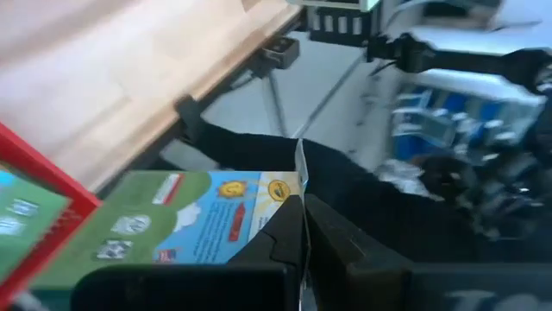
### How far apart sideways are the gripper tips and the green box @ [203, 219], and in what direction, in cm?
Left 4.2 cm

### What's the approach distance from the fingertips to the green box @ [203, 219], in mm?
Approx. 6 mm

